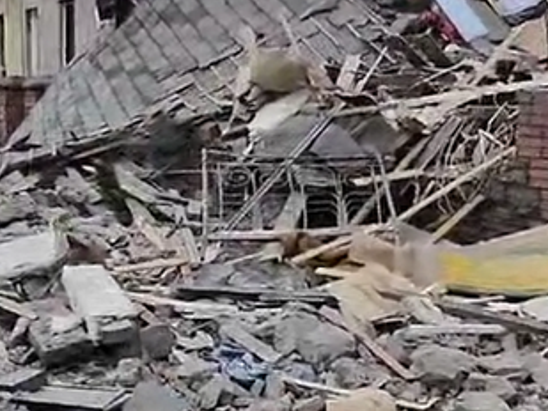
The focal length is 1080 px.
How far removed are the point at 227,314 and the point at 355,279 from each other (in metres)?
0.98

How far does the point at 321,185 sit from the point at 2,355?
338 centimetres

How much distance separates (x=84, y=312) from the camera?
19.4 feet

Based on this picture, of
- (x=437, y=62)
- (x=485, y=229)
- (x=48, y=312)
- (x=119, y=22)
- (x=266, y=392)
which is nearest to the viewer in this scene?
(x=266, y=392)

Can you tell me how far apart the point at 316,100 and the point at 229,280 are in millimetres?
2557

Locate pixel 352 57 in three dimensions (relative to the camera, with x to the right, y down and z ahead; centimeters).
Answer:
(68, -132, 970)

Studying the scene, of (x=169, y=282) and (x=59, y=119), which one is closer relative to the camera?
(x=169, y=282)

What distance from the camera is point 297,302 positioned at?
6519 millimetres

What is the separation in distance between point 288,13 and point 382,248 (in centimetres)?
406

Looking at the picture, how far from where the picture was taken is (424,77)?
31.1ft

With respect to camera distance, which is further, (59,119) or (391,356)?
(59,119)

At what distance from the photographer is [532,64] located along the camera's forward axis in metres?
9.19

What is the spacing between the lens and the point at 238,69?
10137mm

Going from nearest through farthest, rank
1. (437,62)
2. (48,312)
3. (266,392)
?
(266,392) → (48,312) → (437,62)

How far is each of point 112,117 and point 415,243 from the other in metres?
4.31

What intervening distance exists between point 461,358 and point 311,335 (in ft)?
2.66

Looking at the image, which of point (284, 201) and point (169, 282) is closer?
point (169, 282)

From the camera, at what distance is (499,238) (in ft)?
24.7

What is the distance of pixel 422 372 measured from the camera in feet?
17.4

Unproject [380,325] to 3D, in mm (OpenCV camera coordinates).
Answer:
(583, 666, 6146)

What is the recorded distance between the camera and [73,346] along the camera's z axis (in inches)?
214

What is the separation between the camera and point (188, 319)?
619 cm

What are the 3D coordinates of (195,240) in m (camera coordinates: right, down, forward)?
(-0.59, 0.26, 8.02)
